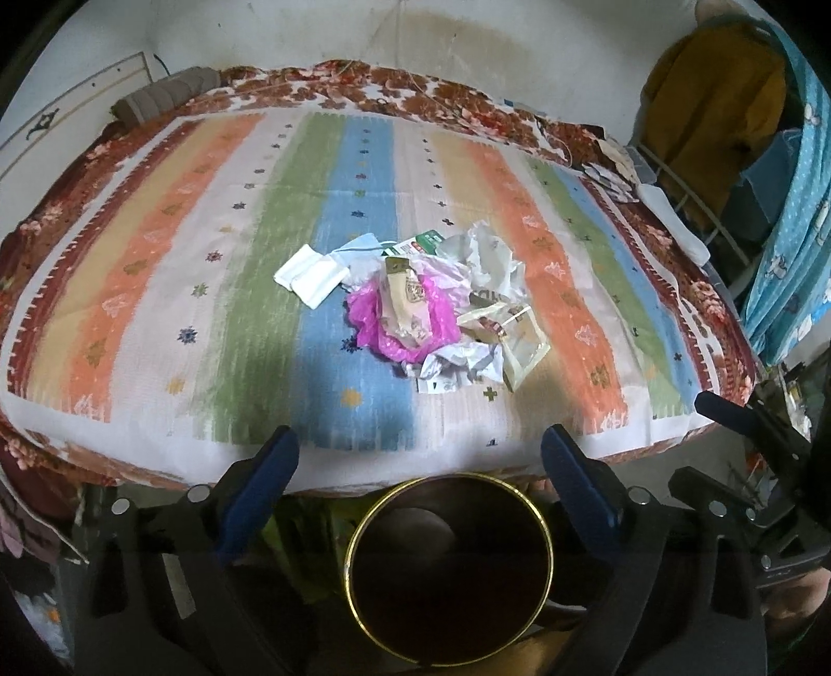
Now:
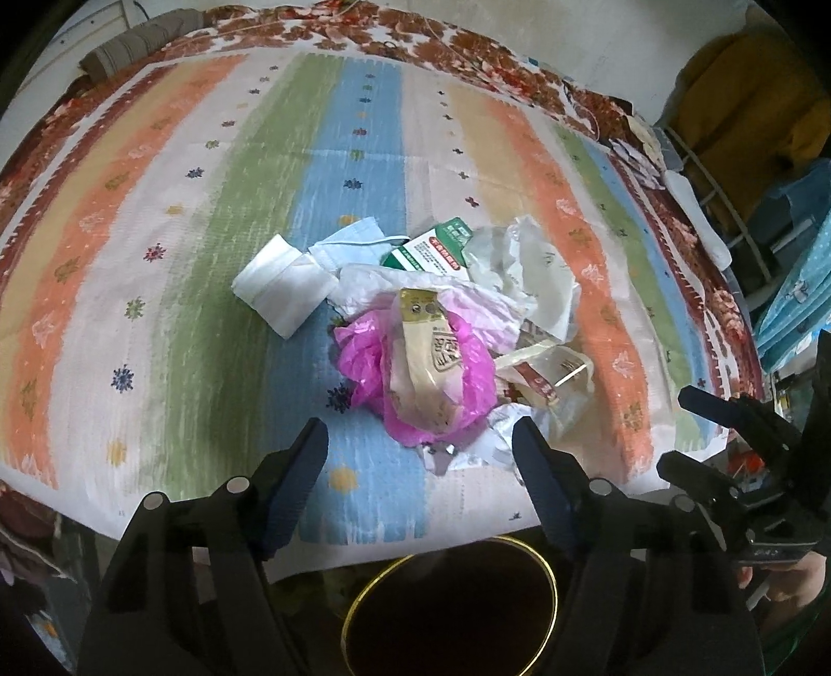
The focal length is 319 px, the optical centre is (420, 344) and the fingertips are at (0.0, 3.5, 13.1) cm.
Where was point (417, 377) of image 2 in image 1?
[397, 305]
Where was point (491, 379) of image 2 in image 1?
[451, 316]
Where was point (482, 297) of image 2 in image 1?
[441, 265]
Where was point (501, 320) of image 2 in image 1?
[457, 280]
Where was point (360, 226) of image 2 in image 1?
[364, 239]
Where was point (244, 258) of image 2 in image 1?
[282, 260]
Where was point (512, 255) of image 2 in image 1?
[471, 248]
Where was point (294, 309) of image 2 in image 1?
[319, 289]
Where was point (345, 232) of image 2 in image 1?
[353, 243]
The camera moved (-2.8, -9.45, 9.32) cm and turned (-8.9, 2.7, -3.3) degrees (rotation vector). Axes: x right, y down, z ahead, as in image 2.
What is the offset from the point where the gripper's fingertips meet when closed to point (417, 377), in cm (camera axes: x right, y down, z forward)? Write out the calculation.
Same point in image 1: (397, 305)
Lens distortion: small
With the camera's turn undone = (397, 305) rotated by (8.9, -2.7, 3.3) degrees = (385, 251)
Disparity in y = 251 - 377 = -126 px
Pixels from centre = 251 - 344 = -93 px
Depth = (focal length * move down - pixels from centre * move ahead) / disparity = (319 * (-9.45) - (-93) * 9.32) / (-126) = (-3014.55 - (-866.76)) / (-126) = -2147.79 / (-126) = 17.0 cm
Right of the camera = (x - centre x) * depth / focal length = (417 - 420) * 17.0 / 319 = -0.2 cm
Down from the camera = (y - centre y) * depth / focal length = (377 - 344) * 17.0 / 319 = 1.8 cm
From the fingertips = (right, down, depth) - fingertips = (-0.2, 1.8, 17.0) - (0.0, 3.5, 13.1) = (-0.2, -1.7, 3.9) cm
Would the fingertips close on that exact spot? no
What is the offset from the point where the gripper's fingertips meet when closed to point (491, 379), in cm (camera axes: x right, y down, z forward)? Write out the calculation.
Same point in image 1: (451, 316)
Lens distortion: small
With the camera's turn undone = (451, 316) rotated by (8.9, -2.7, 3.3) degrees = (440, 267)
Disparity in y = 267 - 379 = -112 px
Pixels from centre = 267 - 344 = -77 px
Depth = (focal length * move down - pixels from centre * move ahead) / disparity = (319 * (-9.45) - (-77) * 9.32) / (-112) = (-3014.55 - (-717.64)) / (-112) = -2296.91 / (-112) = 20.5 cm
Right of the camera = (x - centre x) * depth / focal length = (491 - 420) * 20.5 / 319 = 4.6 cm
Down from the camera = (y - centre y) * depth / focal length = (379 - 344) * 20.5 / 319 = 2.2 cm
From the fingertips = (right, down, depth) - fingertips = (4.6, 2.2, 20.5) - (0.0, 3.5, 13.1) = (4.6, -1.3, 7.4) cm
Would the fingertips close on that exact spot? no
